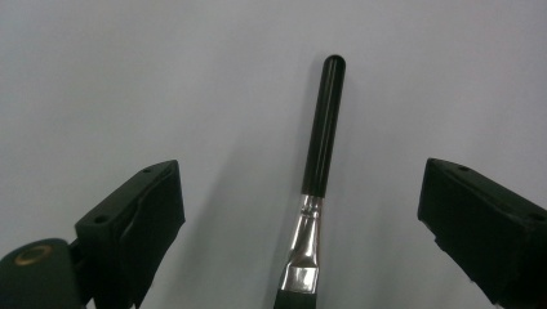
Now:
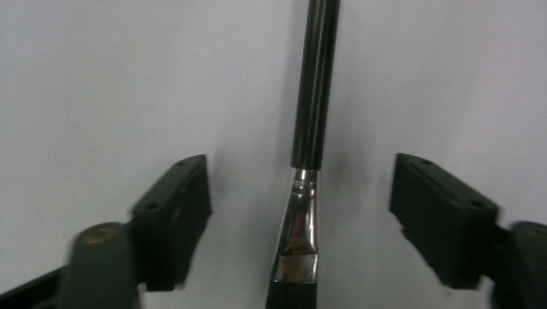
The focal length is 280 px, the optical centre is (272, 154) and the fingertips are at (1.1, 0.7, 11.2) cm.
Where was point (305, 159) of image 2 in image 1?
[314, 188]
